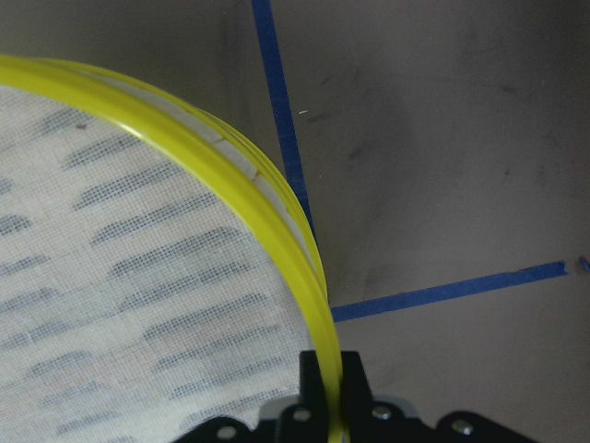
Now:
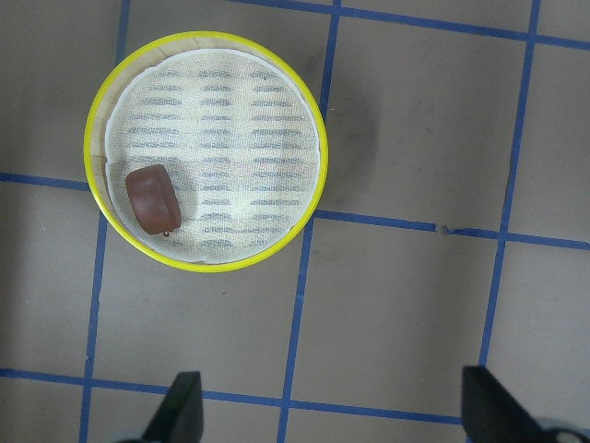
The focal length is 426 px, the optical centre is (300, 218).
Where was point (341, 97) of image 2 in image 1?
[312, 81]
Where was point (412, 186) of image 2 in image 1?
[501, 207]
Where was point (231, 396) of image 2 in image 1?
out of view
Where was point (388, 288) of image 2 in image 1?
[504, 395]
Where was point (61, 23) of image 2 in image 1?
out of view
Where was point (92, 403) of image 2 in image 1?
out of view
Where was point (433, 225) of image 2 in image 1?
[560, 264]
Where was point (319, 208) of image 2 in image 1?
[336, 306]
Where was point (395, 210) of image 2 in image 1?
[481, 261]
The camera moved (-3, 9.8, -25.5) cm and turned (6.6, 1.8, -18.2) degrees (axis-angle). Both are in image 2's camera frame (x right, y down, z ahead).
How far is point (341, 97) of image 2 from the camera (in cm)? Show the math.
In image 1: (312, 81)
Lens distortion: small
With the camera's turn undone = (312, 81) rotated by (-6.6, -1.8, 18.2) degrees = (332, 141)
Disparity in y = 141 - 97 = 44 px
Pixels from centre = 141 - 218 = -77 px
Depth = (focal length × move down - pixels from centre × move ahead) / disparity = (426 × 9.8 - (-77) × (-25.5)) / 44 = (4174.8 - 1963.5) / 44 = 2211.3 / 44 = 50.3 cm
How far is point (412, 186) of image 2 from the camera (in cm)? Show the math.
In image 1: (501, 207)
Lens distortion: small
With the camera's turn undone = (501, 207) rotated by (-6.6, -1.8, 18.2) degrees = (473, 316)
Disparity in y = 316 - 186 = 130 px
Pixels from centre = 316 - 218 = 98 px
Depth = (focal length × move down - pixels from centre × move ahead) / disparity = (426 × 9.8 - 98 × (-25.5)) / 130 = (4174.8 - (-2499)) / 130 = 6673.8 / 130 = 51.3 cm
